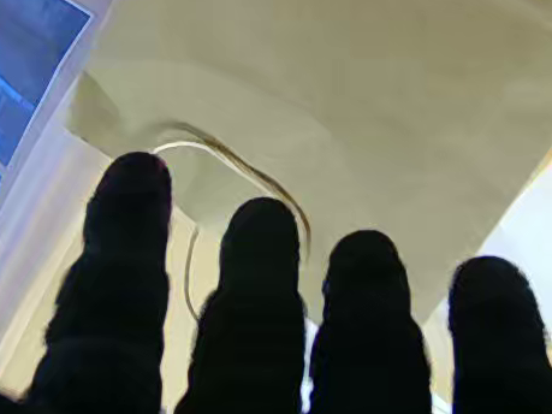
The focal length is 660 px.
<question>The spot at <364, 10> is it farther from camera than the spot at <9, 229>?</question>
<answer>nope</answer>
<question>The spot at <342, 211> is it farther from camera than the spot at <82, 19>?</question>
<answer>nope</answer>
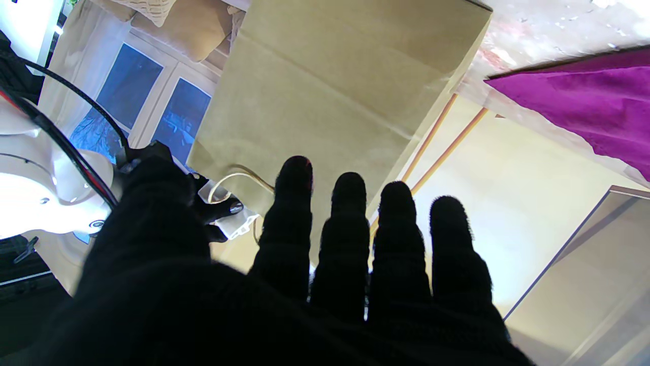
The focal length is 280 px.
<question>The spot at <571, 97> is it farther from camera than the spot at <415, 95>?</question>
<answer>yep</answer>
<question>The spot at <617, 283> is it farther from camera than the spot at <111, 41>?</question>
<answer>nope</answer>
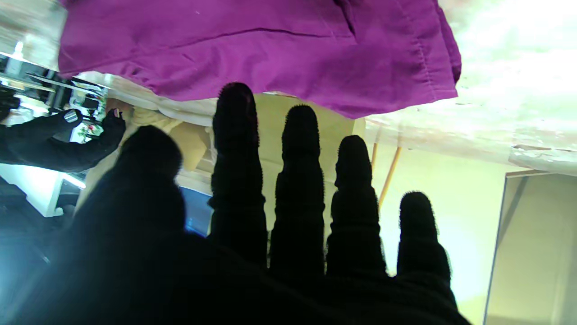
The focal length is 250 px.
<question>The spot at <534, 76> is it farther from camera than the spot at <433, 163>?</question>
<answer>nope</answer>
<question>The spot at <448, 205> is it farther from camera than the spot at <542, 151>?</question>
<answer>yep</answer>
